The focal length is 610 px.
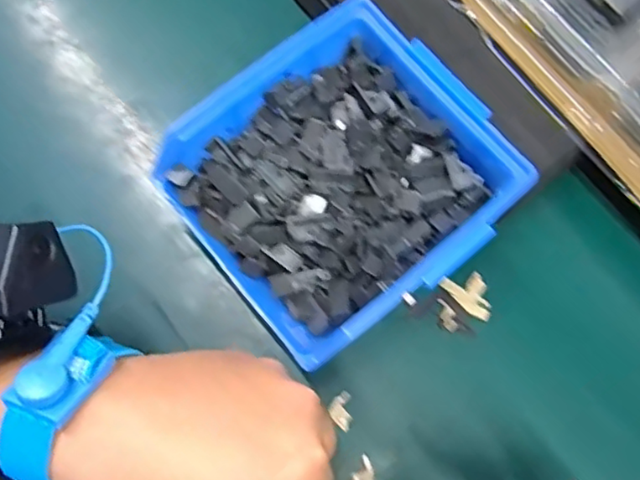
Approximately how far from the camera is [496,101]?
0.33 m

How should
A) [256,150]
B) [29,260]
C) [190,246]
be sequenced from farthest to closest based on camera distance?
[190,246] → [256,150] → [29,260]

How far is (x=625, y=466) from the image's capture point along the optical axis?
299 mm

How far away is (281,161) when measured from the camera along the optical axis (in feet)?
0.95

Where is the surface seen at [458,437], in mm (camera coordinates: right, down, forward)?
(70, 101, 306)

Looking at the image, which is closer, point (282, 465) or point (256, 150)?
point (282, 465)

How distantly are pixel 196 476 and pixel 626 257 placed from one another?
253 millimetres

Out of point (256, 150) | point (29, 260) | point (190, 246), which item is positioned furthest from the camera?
point (190, 246)

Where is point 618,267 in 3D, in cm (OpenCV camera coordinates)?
(16.0, 1.5, 32.7)

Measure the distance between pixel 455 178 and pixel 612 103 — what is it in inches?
3.24

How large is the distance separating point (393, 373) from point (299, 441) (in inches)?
4.14

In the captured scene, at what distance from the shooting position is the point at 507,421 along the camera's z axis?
311 mm

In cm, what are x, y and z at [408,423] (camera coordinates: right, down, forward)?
(4.4, 9.2, 30.3)

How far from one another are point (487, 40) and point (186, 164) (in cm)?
17.2

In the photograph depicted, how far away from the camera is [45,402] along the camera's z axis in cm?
19.3

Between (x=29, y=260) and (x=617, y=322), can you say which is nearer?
(x=29, y=260)

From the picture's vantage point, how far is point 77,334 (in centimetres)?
20.8

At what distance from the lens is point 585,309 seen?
0.33 meters

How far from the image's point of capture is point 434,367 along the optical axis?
1.019ft

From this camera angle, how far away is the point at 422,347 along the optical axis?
31.1cm

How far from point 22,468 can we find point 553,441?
0.25 metres

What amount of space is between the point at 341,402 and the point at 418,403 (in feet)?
0.13
